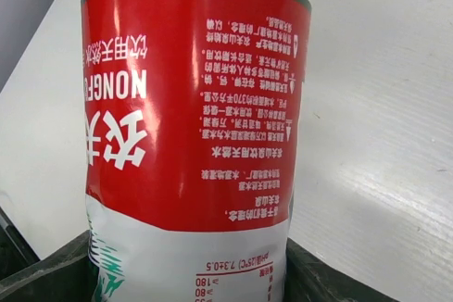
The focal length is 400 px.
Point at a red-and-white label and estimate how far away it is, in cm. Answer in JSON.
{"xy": [197, 40], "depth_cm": 8.4}
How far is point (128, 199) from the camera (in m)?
0.093
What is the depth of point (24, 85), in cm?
62.2
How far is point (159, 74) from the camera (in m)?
0.086
